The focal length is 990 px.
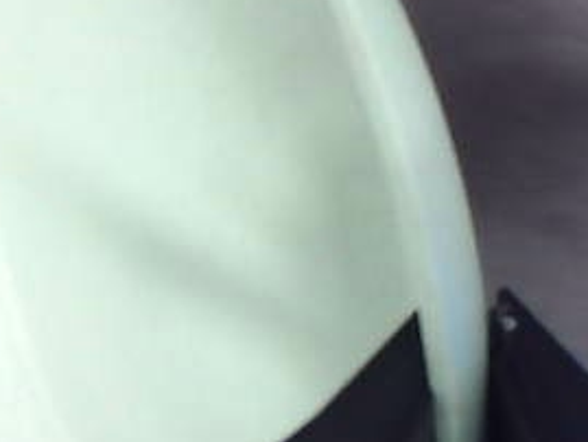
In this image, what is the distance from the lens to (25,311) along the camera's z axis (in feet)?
0.773

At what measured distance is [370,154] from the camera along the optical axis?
163mm

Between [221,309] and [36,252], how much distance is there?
0.055 meters

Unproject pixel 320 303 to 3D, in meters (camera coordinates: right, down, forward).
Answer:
(0.005, 0.014, 0.180)

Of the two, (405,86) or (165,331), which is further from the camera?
(165,331)

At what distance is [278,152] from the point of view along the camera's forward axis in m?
0.180

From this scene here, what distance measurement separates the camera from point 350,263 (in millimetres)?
173

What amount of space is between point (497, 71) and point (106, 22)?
106 mm

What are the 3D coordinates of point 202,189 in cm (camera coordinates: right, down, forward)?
(-1.7, -0.6, 19.4)

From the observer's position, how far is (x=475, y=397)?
108 mm

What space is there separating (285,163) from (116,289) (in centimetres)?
5.6

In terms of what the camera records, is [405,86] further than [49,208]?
No

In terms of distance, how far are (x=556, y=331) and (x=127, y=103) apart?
122mm

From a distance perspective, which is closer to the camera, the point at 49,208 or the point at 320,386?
the point at 320,386

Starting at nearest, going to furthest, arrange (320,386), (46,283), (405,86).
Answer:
(405,86)
(320,386)
(46,283)

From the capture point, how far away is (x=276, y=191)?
0.599 ft

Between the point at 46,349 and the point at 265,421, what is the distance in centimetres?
6.3

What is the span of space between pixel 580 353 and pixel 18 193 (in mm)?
138

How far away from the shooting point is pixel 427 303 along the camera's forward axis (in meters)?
0.104

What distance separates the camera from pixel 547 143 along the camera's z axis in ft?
0.821

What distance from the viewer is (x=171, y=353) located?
0.209 metres

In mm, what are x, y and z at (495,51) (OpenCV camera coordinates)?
(53, -45, 257)

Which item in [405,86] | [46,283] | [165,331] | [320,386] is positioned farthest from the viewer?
[46,283]
